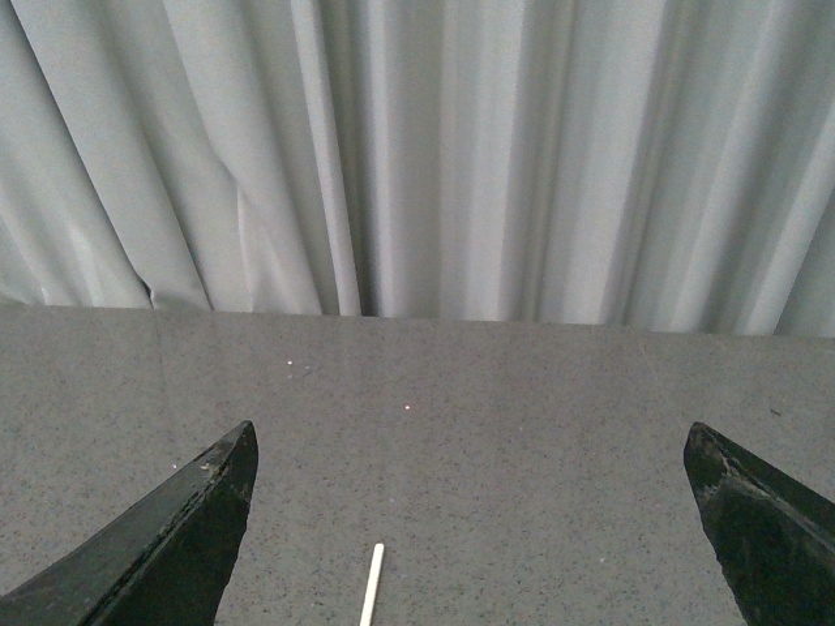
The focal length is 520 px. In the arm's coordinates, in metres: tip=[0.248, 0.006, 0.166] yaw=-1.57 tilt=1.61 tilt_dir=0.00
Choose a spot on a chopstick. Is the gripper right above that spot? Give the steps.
Chopstick: pixel (372, 584)
Where the gripper would land: below the picture
Error right in the picture ≈ -0.048 m
Error up in the picture ≈ 0.159 m
Picture right, in the arm's axes = (cos(yaw), sin(yaw)) = (cos(-1.57), sin(-1.57)) = (0.001, -1.000)
Picture up, in the arm's axes = (-sin(yaw), cos(yaw)) = (1.000, 0.001)
Move = error right × picture right + error up × picture up = -0.048 × (0.001, -1.000) + 0.159 × (1.000, 0.001) = (0.159, 0.048) m
Goal = tip + move = (0.248, 0.006) + (0.159, 0.048) = (0.407, 0.054) m
Distance to move = √(0.159² + 0.048²) = 0.166 m
Lined up (within 0.02 m)? 0.166 ≥ 0.02, so no
